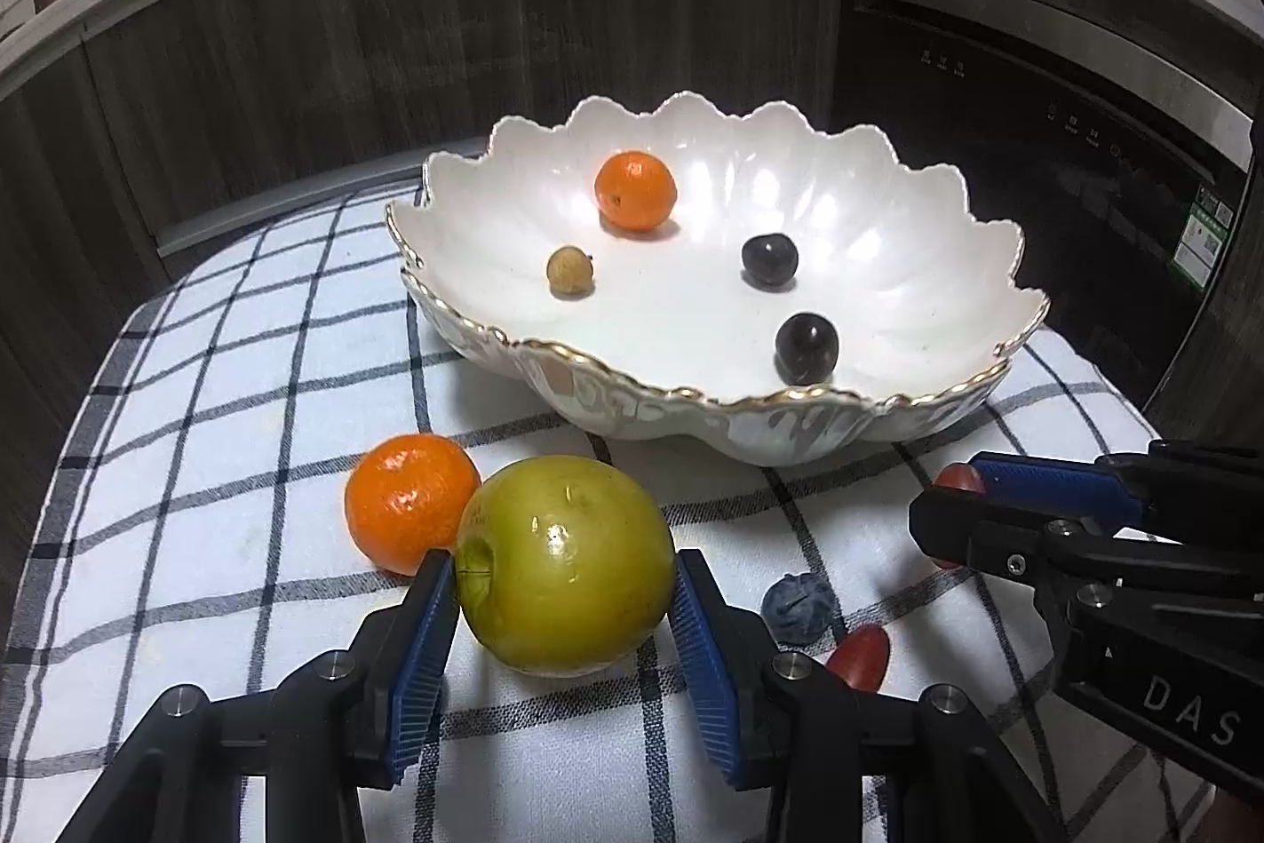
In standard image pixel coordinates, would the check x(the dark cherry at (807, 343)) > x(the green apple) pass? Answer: Yes
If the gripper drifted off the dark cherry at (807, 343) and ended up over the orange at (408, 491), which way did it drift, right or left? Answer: Left
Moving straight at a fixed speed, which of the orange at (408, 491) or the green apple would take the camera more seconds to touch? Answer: The orange
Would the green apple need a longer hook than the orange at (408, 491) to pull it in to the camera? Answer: No
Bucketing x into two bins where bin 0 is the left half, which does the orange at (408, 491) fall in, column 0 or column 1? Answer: Column 0
